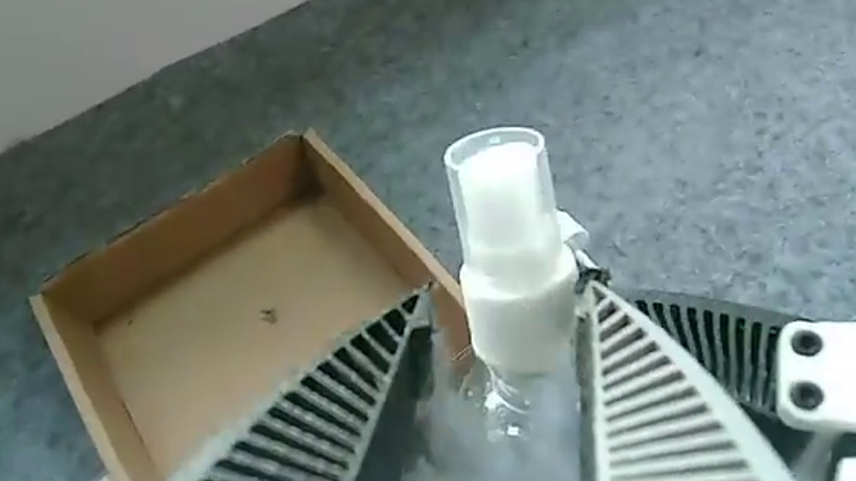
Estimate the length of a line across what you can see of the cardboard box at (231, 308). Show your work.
True size ~ 15.7 cm
Edges: (68, 383), (407, 229)
Size in the image = sqrt((407 - 68)**2 + (383 - 229)**2) = 372 px
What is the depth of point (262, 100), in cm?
44.8
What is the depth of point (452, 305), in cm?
30.9
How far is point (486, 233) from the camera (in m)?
0.13
